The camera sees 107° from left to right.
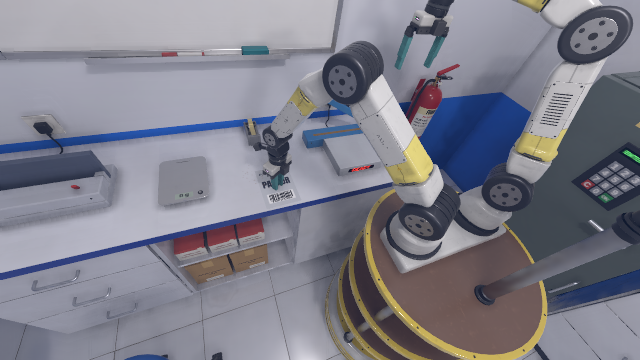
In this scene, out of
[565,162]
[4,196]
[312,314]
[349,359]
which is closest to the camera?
[4,196]

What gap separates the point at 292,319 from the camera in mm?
1386

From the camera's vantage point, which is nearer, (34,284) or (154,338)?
(34,284)

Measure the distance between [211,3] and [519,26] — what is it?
160.9cm

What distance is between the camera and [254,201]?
92.4 centimetres

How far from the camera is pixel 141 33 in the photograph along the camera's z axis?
0.783 m

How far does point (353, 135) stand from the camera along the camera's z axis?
1187 millimetres

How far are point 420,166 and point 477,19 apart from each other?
118.9 centimetres

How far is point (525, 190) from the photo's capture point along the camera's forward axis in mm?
658

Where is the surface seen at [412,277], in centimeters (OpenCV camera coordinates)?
(27.5, 29.0, 71.2)

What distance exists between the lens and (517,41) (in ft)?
4.705

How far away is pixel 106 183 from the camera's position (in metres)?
0.829

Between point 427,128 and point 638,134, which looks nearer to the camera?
point 638,134

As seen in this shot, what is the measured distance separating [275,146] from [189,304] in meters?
1.181

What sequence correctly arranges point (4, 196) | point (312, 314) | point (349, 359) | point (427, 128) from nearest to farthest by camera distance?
1. point (4, 196)
2. point (349, 359)
3. point (312, 314)
4. point (427, 128)

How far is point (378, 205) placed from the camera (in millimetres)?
870

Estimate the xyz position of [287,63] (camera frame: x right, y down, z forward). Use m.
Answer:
(-0.141, -0.506, 1.041)

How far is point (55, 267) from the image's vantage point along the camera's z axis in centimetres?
76.1

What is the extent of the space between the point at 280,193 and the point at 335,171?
27.4 cm

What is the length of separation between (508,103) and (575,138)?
867 millimetres

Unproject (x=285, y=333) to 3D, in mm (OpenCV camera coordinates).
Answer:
(-192, 856, 1338)

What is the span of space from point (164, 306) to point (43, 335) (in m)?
0.534

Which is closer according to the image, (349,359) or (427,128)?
(349,359)
